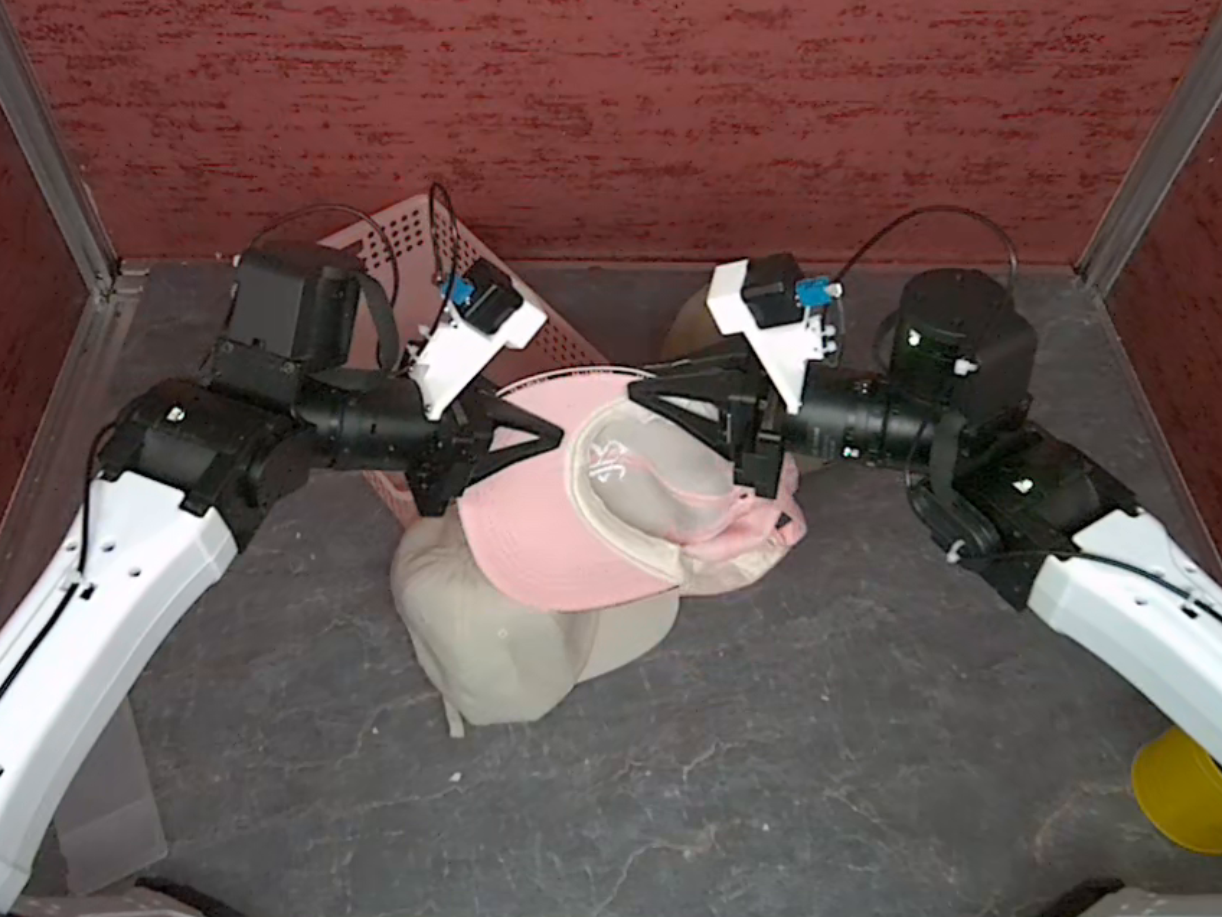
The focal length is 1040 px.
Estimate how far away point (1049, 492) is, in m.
0.546
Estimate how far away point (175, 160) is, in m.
1.158
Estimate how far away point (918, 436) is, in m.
0.570
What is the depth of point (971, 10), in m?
1.012
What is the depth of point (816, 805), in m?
0.852
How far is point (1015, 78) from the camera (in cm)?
106.9
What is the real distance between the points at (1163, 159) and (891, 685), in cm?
65.0
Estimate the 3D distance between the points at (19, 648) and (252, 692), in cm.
49.4
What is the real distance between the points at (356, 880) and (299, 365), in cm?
48.5
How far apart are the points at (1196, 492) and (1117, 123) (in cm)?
40.1
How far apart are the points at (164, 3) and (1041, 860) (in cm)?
107.9
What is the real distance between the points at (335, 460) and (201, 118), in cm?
65.0
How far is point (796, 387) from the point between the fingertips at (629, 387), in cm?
11.1
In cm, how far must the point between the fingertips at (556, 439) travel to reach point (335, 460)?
15.6
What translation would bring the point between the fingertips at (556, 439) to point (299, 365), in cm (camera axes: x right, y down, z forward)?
-13.5, -4.9, -14.2
